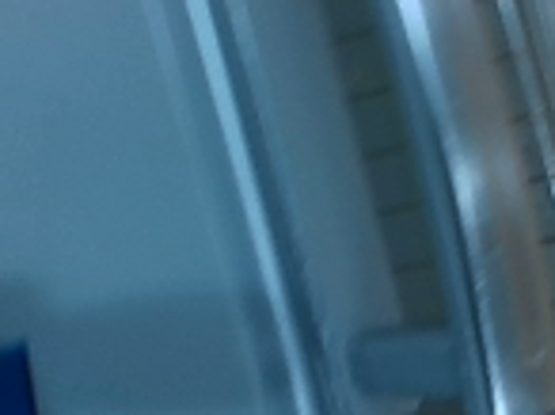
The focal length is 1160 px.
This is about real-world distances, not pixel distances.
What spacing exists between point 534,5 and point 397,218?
11.2 centimetres

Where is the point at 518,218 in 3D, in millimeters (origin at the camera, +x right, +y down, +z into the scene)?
(44, 2, 209)

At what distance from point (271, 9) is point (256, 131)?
0.085 feet

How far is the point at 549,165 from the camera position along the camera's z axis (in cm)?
32.7

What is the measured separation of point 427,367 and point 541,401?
2.3 cm

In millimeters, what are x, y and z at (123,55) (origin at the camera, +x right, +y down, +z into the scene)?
(-32, -32, 249)

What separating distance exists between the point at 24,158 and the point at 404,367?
10.0 cm

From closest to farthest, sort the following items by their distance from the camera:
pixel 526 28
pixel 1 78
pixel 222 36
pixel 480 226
pixel 480 226, pixel 222 36, pixel 1 78, pixel 526 28

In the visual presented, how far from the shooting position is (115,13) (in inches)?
9.77

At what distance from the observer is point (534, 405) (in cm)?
20.9

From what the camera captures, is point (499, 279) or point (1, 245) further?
point (1, 245)

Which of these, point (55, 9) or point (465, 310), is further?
point (55, 9)

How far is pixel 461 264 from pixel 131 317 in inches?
3.33

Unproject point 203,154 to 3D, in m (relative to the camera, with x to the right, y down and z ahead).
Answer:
(-0.015, -0.011, 0.243)

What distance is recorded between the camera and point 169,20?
242mm

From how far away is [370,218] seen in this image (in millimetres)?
252

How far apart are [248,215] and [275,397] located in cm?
3.8

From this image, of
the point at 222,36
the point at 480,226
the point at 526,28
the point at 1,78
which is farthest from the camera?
the point at 526,28

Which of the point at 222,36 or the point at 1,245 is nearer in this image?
the point at 222,36

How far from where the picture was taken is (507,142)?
0.21 m

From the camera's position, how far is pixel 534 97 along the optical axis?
0.33 m

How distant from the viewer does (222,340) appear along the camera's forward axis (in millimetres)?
247

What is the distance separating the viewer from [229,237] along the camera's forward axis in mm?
243
